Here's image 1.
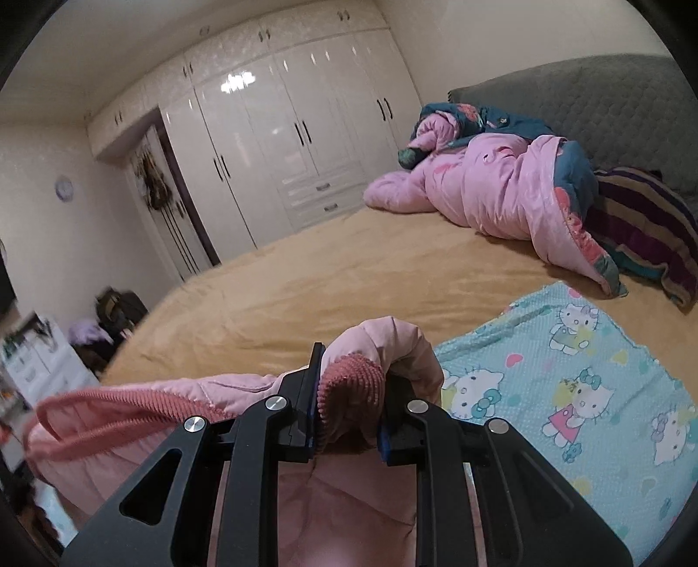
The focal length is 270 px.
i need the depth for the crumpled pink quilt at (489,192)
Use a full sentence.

Looking through the camera, the crumpled pink quilt at (489,192) is about 56.1 centimeters away.

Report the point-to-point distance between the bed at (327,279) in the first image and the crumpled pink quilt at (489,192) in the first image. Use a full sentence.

A string stretched from the bed at (327,279) in the first image to the crumpled pink quilt at (489,192) in the first image would measure 51.9 centimeters.

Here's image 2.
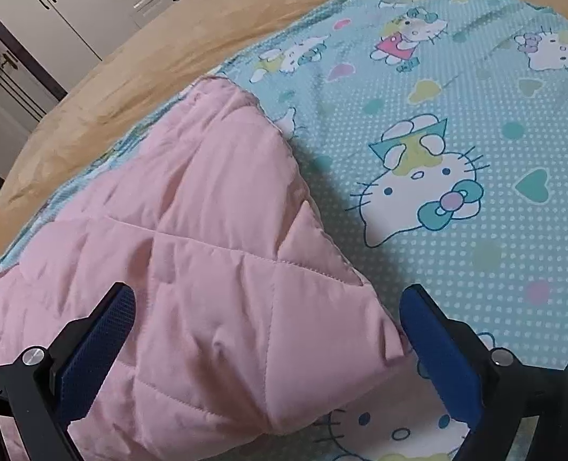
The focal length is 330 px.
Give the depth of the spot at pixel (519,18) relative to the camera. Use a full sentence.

From the lens, the spot at pixel (519,18) is about 24.5 centimeters away.

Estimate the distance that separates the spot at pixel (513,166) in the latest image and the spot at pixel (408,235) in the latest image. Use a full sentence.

The segment joining the spot at pixel (513,166) in the latest image and the spot at pixel (408,235) in the latest image has a length of 9.5 centimeters.

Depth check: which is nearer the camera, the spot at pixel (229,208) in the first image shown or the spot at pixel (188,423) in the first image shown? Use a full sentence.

Of the spot at pixel (188,423) in the first image shown and the spot at pixel (229,208) in the first image shown, the one nearer the lens is the spot at pixel (188,423) in the first image shown.

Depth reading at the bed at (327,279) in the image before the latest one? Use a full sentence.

The bed at (327,279) in the image before the latest one appears at a camera distance of 80.6 centimeters.

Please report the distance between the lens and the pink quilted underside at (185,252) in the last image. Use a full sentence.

The distance between the lens and the pink quilted underside at (185,252) in the last image is 14.6 centimeters.

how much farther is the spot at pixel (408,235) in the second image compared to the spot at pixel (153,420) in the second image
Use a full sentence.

The extra depth of the spot at pixel (408,235) in the second image over the spot at pixel (153,420) in the second image is 8.0 centimeters.

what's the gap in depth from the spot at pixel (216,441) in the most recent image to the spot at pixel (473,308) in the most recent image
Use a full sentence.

Along the optical axis, the spot at pixel (473,308) in the most recent image is offset behind the spot at pixel (216,441) in the most recent image by 3.6 centimeters.

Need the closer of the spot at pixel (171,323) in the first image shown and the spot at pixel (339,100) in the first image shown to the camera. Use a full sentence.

Looking at the spot at pixel (171,323) in the first image shown and the spot at pixel (339,100) in the first image shown, the camera sits closer to the spot at pixel (171,323) in the first image shown.

